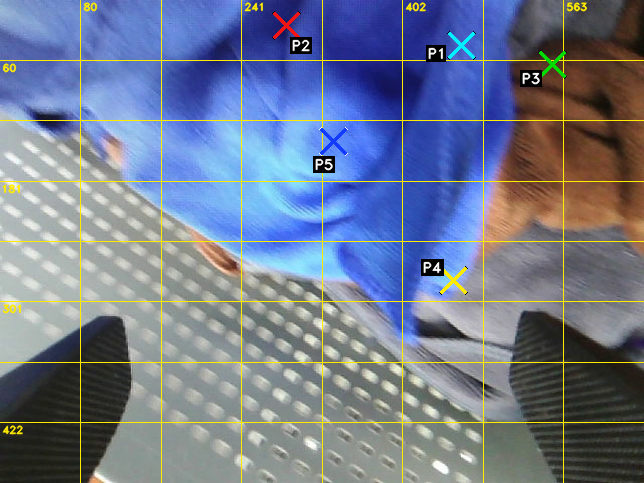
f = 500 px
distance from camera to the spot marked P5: 0.17 m
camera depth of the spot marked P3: 0.16 m
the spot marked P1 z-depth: 0.12 m
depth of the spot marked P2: 0.16 m
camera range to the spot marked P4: 0.17 m
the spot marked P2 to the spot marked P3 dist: 0.09 m
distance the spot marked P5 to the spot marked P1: 0.06 m
